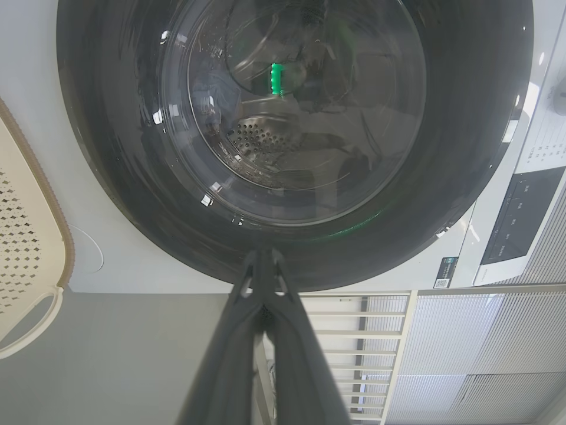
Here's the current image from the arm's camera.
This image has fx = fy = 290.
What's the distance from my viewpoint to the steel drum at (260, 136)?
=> About 34.7 cm.
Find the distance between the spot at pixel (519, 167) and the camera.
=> About 34.9 cm.
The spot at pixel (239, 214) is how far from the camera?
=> About 37.4 cm.
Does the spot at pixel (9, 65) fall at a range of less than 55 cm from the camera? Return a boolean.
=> True
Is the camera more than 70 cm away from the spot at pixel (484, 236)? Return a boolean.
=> False
